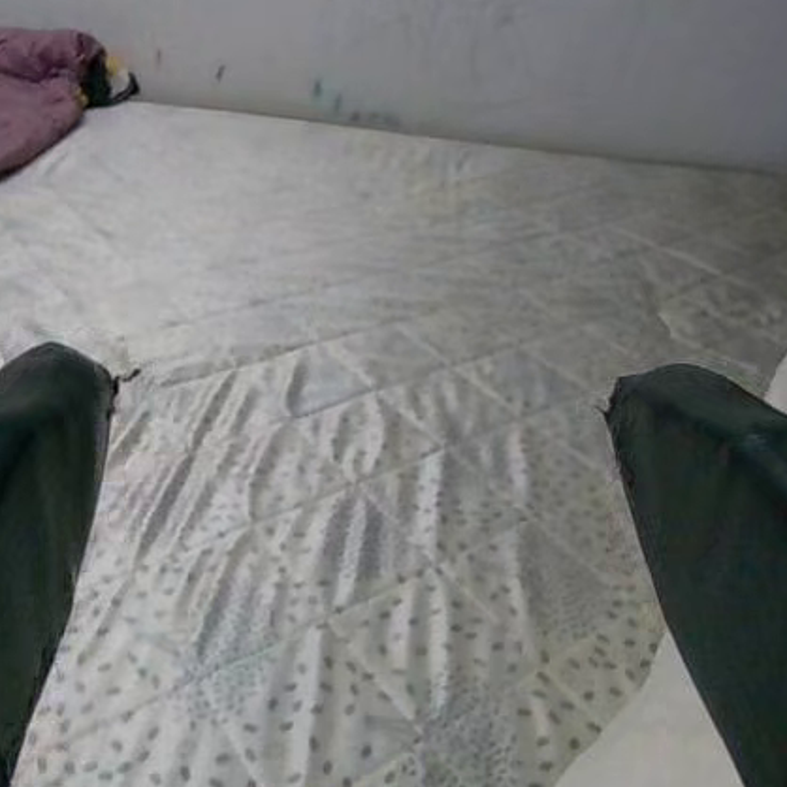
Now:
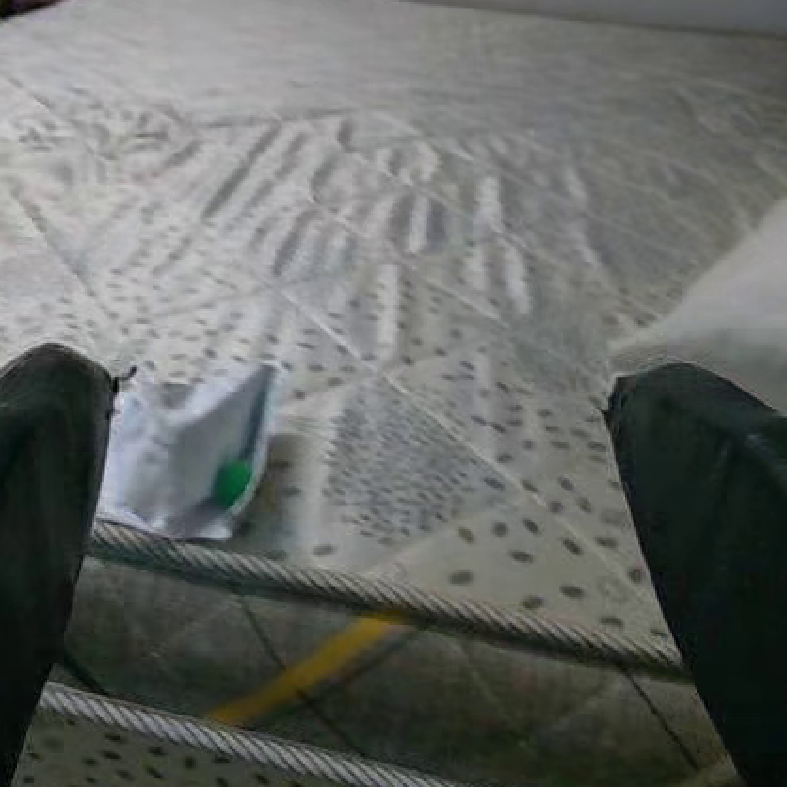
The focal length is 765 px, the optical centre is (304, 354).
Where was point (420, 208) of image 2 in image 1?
[358, 517]
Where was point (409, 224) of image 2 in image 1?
[343, 550]
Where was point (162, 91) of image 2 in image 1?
[122, 323]
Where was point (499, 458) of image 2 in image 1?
out of view
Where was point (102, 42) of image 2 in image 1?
[70, 232]
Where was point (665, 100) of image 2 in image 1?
[631, 293]
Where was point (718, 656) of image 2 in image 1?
on the gripper
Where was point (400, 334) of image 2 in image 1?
[312, 753]
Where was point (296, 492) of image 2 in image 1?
out of view
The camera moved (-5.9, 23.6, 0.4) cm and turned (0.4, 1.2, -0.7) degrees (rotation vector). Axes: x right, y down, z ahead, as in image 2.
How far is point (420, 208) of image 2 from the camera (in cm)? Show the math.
Match in image 1: (358, 517)
Lens distortion: small
With the camera's turn undone = (358, 517) rotated by (-0.4, -1.2, 0.7) degrees = (340, 523)
Shift in y = 523 - 208 = 315 px
Pixels from centre = 523 - 354 = 169 px
Depth = (focal length · move down - pixels from centre · move ahead) / shift = (765 · 23.6 - 169 · 0.4) / 315 = (18054 - 67.6) / 315 = 17986.4 / 315 = 57.1 cm
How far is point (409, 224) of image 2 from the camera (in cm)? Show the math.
Match in image 1: (343, 550)
Lens distortion: small
With the camera's turn undone = (343, 550) rotated by (-0.4, -1.2, 0.7) degrees = (325, 556)
Shift in y = 556 - 224 = 332 px
Pixels from centre = 556 - 354 = 202 px
Depth = (focal length · move down - pixels from centre · move ahead) / shift = (765 · 23.6 - 202 · 0.4) / 332 = (18054 - 80.8) / 332 = 17973.2 / 332 = 54.1 cm
